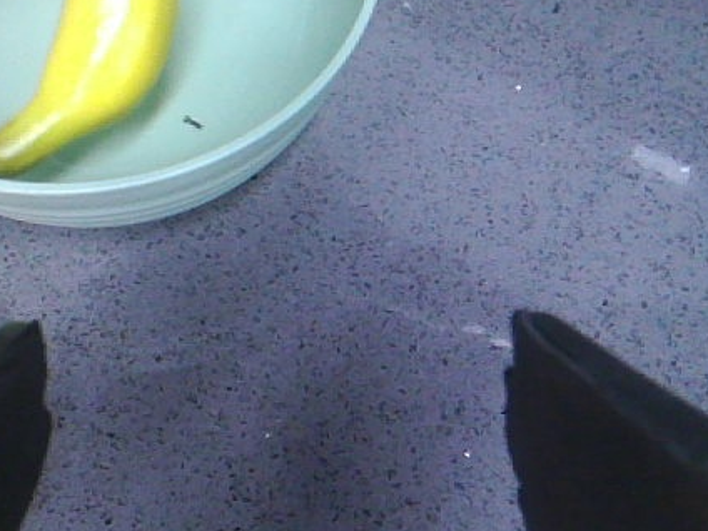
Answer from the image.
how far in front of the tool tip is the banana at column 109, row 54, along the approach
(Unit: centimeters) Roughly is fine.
Approx. 19 centimeters

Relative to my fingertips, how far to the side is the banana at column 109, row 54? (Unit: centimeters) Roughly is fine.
5 centimeters left

